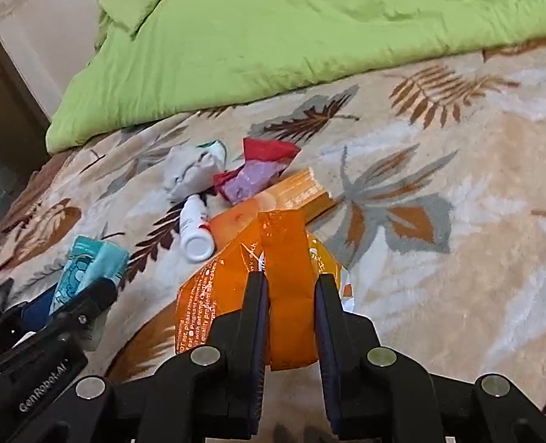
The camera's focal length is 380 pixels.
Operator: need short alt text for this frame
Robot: Black gripper fingers at a shiny orange item, with other small colorful items on a patterned cloth.
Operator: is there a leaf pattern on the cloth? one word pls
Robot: Yes
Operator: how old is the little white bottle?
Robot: Can't tell the bottle's age from a photo.
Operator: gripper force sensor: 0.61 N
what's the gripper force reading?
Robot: Gripper force reads 0.61 N.
Operator: Estimate depth: the orange snack wrapper at (287,290). Use centimeters.
Robot: 11.8 centimeters
